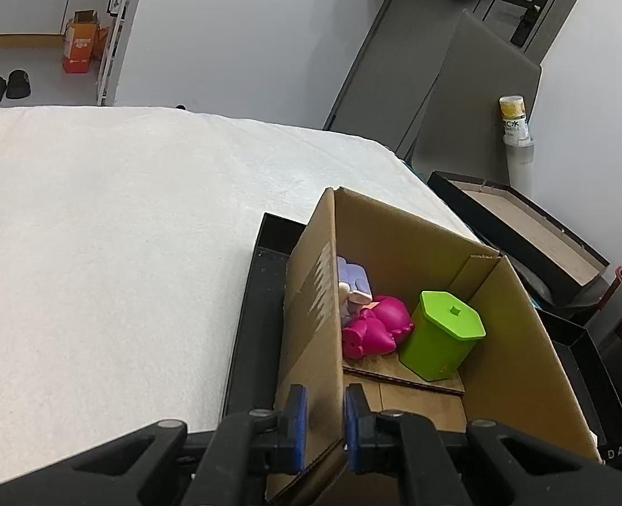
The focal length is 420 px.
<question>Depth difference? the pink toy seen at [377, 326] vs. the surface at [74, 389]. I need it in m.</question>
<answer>0.075</answer>
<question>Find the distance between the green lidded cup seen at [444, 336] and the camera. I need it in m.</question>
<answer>0.281</answer>
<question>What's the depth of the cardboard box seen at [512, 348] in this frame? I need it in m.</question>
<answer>0.265</answer>
